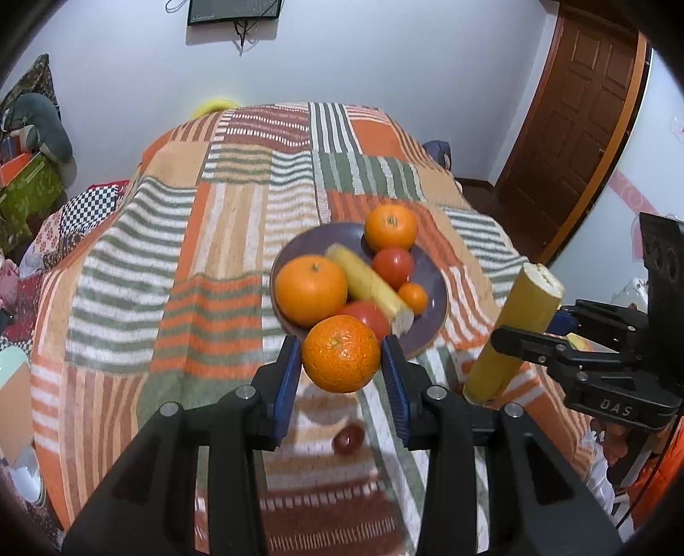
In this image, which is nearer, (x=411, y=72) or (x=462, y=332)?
(x=462, y=332)

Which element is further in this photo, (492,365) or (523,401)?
(523,401)

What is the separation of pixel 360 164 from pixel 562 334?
438 millimetres

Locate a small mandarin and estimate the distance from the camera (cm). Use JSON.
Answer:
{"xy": [413, 298], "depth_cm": 25.3}

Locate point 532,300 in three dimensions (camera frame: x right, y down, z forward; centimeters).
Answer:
(11.2, 1.5, 12.6)

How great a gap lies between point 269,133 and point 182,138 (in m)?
0.174

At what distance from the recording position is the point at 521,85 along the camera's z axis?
125.4 cm

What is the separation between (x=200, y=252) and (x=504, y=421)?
0.324 meters

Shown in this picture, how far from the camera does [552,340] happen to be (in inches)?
4.46

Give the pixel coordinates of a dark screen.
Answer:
[234,10]

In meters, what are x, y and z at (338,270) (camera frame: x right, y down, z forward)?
(-0.005, -0.005, 0.240)

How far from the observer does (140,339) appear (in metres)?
0.198

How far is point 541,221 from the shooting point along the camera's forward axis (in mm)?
1575

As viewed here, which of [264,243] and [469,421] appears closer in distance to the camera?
[469,421]

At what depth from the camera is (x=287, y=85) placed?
99.7 centimetres

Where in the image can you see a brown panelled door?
(576, 128)

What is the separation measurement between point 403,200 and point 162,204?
15.67 inches

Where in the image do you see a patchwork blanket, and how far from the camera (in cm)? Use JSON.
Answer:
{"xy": [213, 256], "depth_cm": 28.4}

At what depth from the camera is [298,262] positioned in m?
0.232

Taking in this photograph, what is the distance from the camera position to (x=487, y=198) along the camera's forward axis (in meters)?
1.925

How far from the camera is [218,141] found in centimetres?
39.9

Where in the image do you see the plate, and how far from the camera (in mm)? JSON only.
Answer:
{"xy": [432, 324], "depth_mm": 256}
